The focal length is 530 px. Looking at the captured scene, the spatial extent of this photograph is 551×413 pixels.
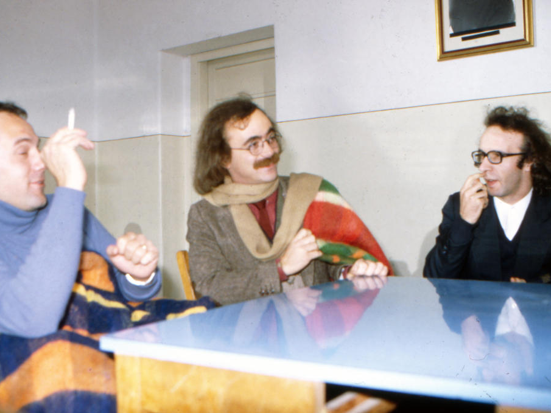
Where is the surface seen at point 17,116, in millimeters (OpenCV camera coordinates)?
(-592, -207, 1205)

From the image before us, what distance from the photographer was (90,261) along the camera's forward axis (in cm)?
122

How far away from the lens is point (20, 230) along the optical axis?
45.6 inches

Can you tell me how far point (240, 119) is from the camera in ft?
6.06

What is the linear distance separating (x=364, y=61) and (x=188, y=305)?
72.6 inches

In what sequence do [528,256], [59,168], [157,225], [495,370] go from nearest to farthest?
[495,370] → [59,168] → [528,256] → [157,225]

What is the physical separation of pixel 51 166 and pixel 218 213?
2.47 ft

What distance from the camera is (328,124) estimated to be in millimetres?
2716

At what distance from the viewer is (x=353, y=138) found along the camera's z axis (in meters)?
2.65

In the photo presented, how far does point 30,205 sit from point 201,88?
2.45m

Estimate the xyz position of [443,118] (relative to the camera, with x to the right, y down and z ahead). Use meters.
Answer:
(0.77, -0.40, 2.42)

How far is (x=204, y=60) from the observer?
3.46 meters

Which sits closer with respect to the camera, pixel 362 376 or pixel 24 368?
pixel 362 376

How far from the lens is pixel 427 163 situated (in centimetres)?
246

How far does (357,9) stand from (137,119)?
159 cm

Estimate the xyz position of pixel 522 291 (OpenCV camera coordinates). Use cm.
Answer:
(59, 20, 126)

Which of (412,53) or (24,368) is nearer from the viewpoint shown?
(24,368)

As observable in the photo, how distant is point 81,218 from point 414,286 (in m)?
0.83

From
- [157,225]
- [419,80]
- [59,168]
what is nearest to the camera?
[59,168]

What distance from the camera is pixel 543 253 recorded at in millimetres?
1715

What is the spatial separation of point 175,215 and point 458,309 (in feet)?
8.70

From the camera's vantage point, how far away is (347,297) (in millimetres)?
1176

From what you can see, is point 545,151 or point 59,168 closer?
point 59,168
